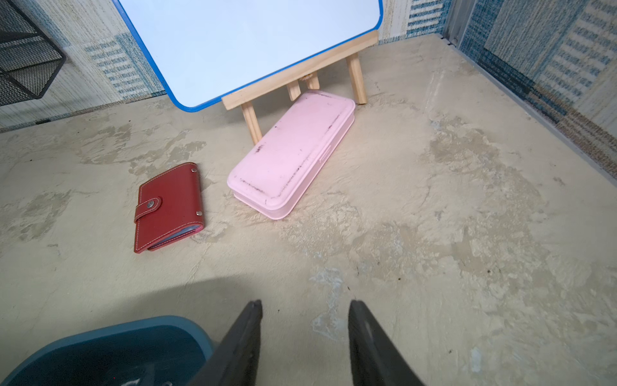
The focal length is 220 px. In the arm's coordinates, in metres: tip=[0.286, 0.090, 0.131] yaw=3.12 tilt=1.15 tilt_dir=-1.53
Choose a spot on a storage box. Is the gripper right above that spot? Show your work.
Storage box: pixel (268, 181)
Where the gripper would land: (326, 347)
Error right in the image ≈ -0.057 m
Error up in the image ≈ 0.149 m
Image right, in the arm's axes = (cos(yaw), sin(yaw)) = (cos(3.12), sin(3.12)) = (-1.000, 0.022)
Image up, in the arm's axes = (-sin(yaw), cos(yaw)) = (-0.022, -1.000)
Move = error right × image right + error up × image up = -0.057 × (-1.000, 0.022) + 0.149 × (-0.022, -1.000) = (0.054, -0.150) m
Goal = tip + move = (0.286, 0.090) + (0.054, -0.150) = (0.340, -0.060) m
Distance to move = √(0.054² + (-0.150)²) = 0.159 m
Lined up (within 0.02 m)? 0.159 ≥ 0.02, so no
